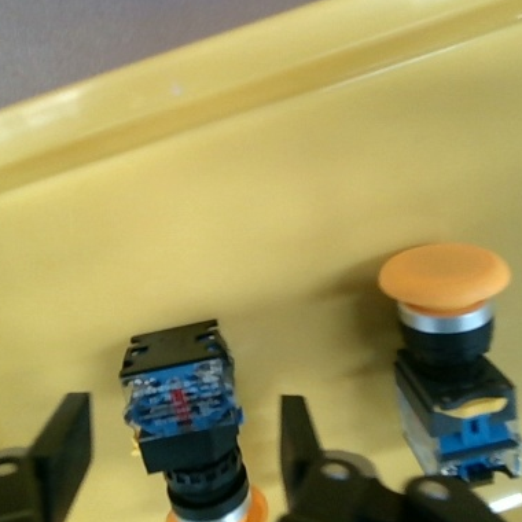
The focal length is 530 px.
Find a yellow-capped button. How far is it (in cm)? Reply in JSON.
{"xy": [443, 279], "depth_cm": 16.9}
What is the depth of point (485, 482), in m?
0.177
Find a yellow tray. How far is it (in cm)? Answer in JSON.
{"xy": [235, 179], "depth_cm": 18.0}
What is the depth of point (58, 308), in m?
0.191
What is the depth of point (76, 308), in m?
0.191
